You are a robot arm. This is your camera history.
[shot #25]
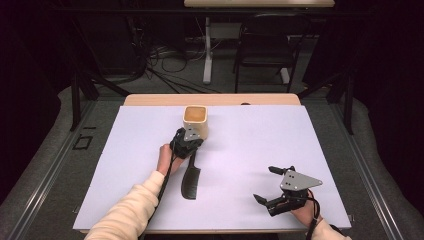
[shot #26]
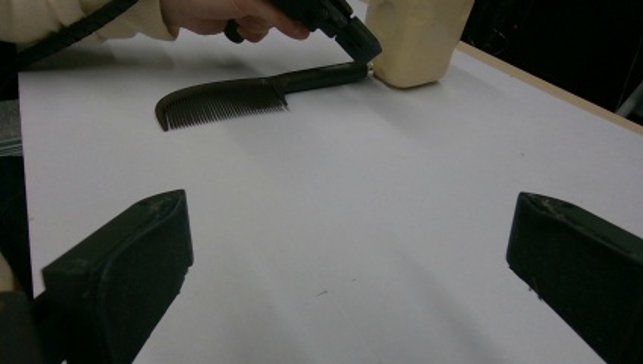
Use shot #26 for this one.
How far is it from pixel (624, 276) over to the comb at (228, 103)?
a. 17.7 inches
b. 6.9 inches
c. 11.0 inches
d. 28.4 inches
c
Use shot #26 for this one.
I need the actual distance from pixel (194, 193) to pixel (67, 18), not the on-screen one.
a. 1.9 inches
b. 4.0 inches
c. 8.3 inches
c
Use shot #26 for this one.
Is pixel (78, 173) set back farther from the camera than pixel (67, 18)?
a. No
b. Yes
a
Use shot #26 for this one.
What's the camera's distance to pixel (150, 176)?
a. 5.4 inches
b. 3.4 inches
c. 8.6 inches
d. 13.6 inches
c
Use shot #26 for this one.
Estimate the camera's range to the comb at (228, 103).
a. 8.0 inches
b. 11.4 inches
b
